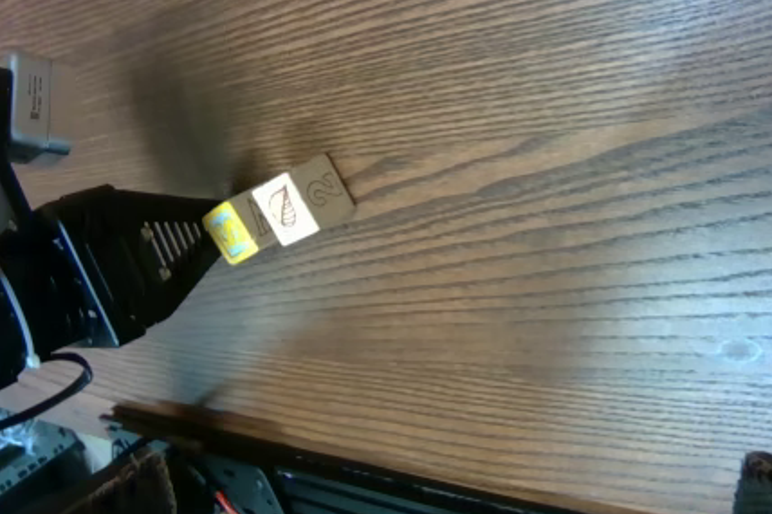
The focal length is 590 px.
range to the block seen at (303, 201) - 268 mm
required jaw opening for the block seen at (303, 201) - 41 mm
